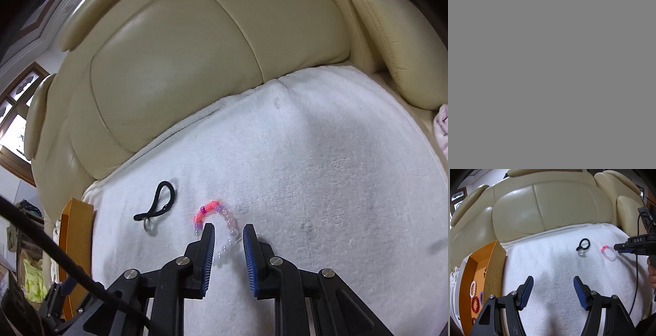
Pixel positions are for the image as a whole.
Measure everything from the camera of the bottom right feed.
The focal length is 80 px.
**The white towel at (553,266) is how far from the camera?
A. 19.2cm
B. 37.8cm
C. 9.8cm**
A

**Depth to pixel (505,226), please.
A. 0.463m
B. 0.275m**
B

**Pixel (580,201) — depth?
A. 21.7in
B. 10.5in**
B

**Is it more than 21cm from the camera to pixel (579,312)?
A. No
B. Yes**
A

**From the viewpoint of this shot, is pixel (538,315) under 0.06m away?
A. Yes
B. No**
B

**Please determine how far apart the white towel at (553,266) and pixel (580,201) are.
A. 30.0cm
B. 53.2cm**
A

